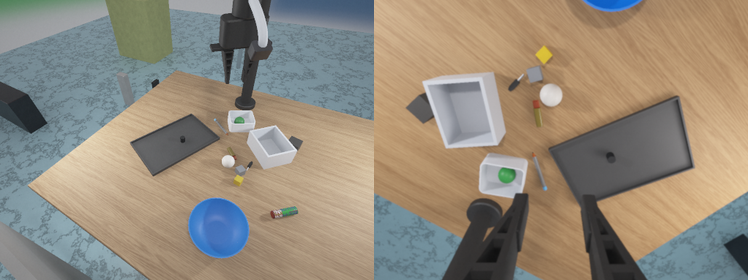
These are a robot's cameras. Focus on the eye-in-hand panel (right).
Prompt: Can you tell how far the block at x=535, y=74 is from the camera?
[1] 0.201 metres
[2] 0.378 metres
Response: 2

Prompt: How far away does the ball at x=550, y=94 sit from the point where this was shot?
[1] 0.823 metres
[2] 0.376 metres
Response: 2

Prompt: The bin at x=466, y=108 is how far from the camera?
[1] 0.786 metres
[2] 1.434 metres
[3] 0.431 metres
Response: 3

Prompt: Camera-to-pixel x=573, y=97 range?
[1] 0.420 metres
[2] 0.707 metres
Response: 1

